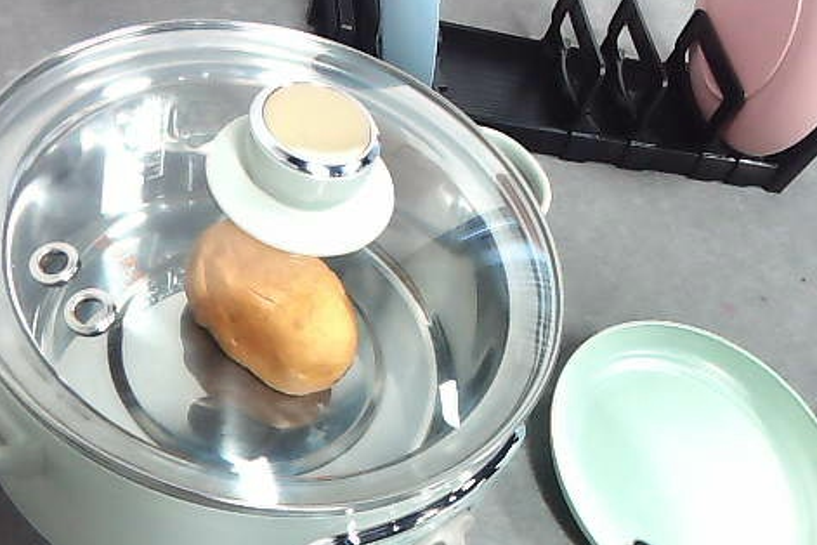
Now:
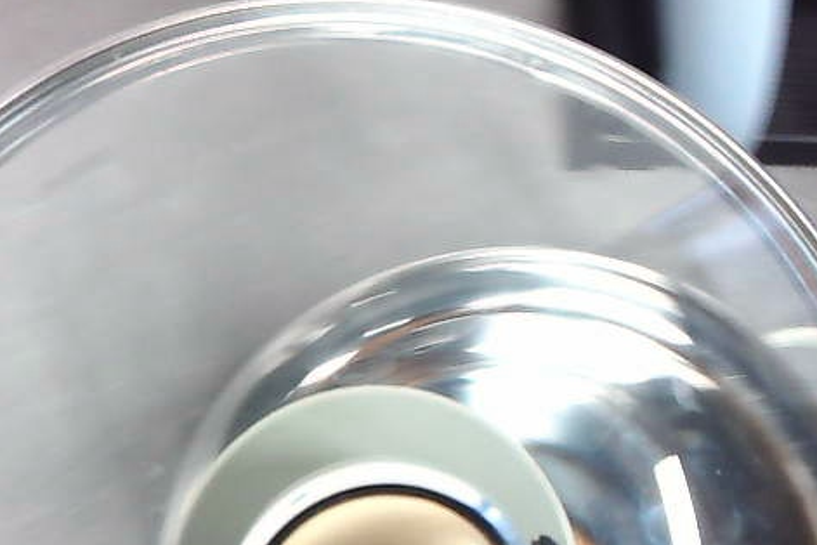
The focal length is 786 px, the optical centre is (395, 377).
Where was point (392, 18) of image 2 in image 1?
out of view
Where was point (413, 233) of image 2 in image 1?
hidden
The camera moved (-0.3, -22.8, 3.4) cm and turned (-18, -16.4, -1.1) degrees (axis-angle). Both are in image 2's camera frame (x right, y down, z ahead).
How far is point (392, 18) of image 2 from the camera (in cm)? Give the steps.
Same point in image 1: out of view, so can't triangulate
Estimated depth ≈ 16.8 cm
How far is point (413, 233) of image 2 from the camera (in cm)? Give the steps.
Same point in image 1: hidden, so can't triangulate
Estimated depth ≈ 47.6 cm
